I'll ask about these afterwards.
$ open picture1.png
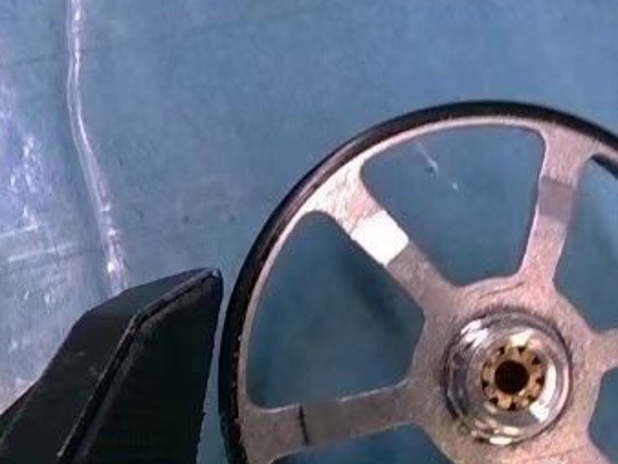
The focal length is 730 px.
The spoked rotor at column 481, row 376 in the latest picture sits 10 cm from the camera.
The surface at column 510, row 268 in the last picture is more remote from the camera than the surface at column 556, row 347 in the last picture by 4 cm.
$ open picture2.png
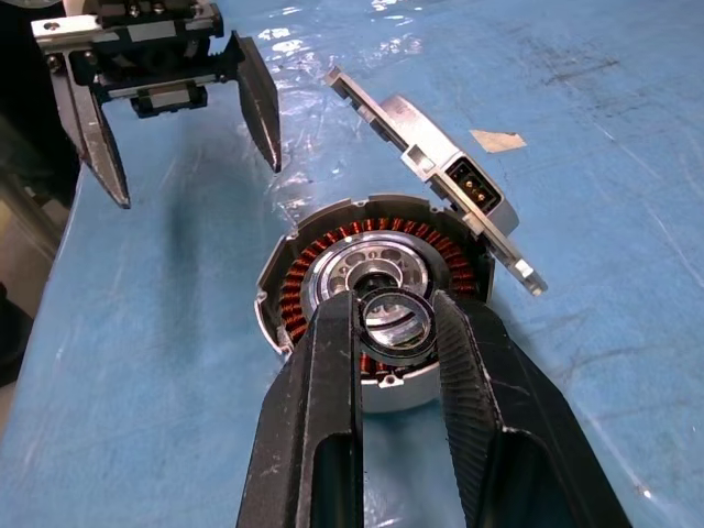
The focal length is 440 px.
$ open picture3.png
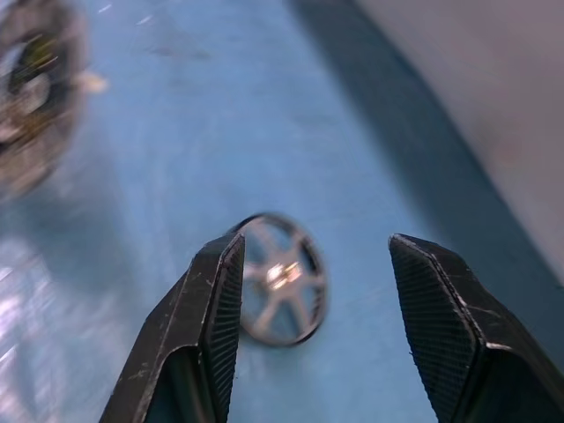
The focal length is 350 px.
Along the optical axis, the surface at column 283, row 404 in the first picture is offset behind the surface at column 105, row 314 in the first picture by 4 cm.
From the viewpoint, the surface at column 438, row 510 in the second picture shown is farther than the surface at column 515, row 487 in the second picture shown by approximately 8 cm.
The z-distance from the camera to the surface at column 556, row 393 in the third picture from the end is 10 cm.
